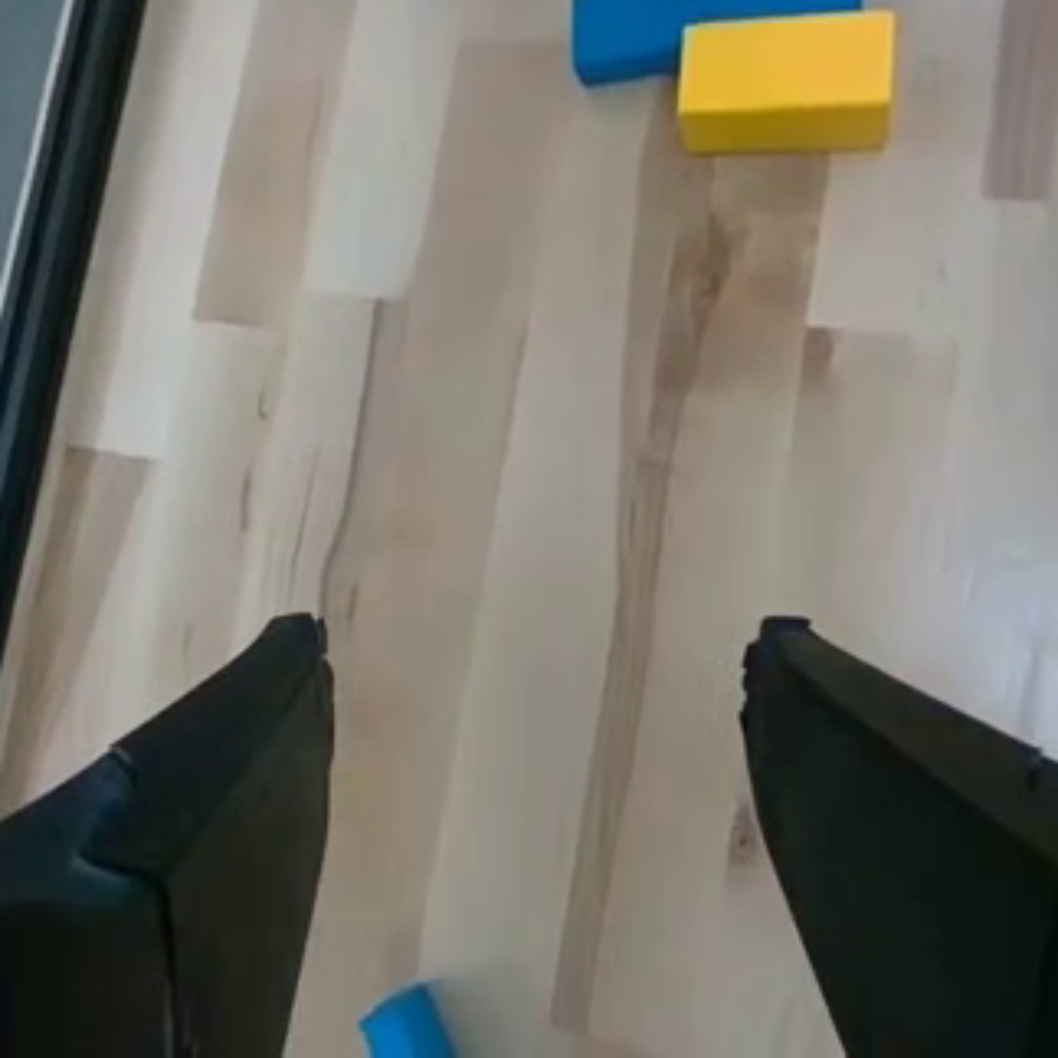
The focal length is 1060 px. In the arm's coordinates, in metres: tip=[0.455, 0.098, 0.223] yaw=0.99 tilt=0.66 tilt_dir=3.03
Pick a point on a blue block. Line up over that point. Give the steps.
Blue block: pixel (637, 11)
Where the gripper would land: (734, 702)
Error right in the picture: about -0.014 m
Error up in the picture: about 0.219 m
Picture right, in the arm's axes = (cos(yaw), sin(yaw)) = (cos(0.99), sin(0.99)) = (0.549, 0.836)
Picture up, in the arm's axes = (-sin(yaw), cos(yaw)) = (-0.836, 0.549)
Move = error right * picture right + error up * picture up = -0.014 * (0.549, 0.836) + 0.219 * (-0.836, 0.549) = (-0.191, 0.109) m
Goal = tip + move = (0.455, 0.098) + (-0.191, 0.109) = (0.264, 0.207) m
Distance to move = sqrt((-0.191)^2 + 0.109^2) = 0.220 m
Lined up before the move (within 0.02 m)? 0.220 >= 0.02, so no
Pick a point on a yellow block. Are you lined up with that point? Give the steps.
Yellow block: pixel (787, 76)
Where the gripper would land: (734, 702)
Error right in the picture: about 0.031 m
Error up in the picture: about 0.178 m
Picture right, in the arm's axes = (cos(yaw), sin(yaw)) = (cos(0.99), sin(0.99)) = (0.549, 0.836)
Picture up, in the arm's axes = (-sin(yaw), cos(yaw)) = (-0.836, 0.549)
Move = error right * picture right + error up * picture up = 0.031 * (0.549, 0.836) + 0.178 * (-0.836, 0.549) = (-0.132, 0.124) m
Goal = tip + move = (0.455, 0.098) + (-0.132, 0.124) = (0.323, 0.222) m
Distance to move = sqrt((-0.132)^2 + 0.124^2) = 0.181 m
Lined up (within 0.02 m)? 0.181 >= 0.02, so no
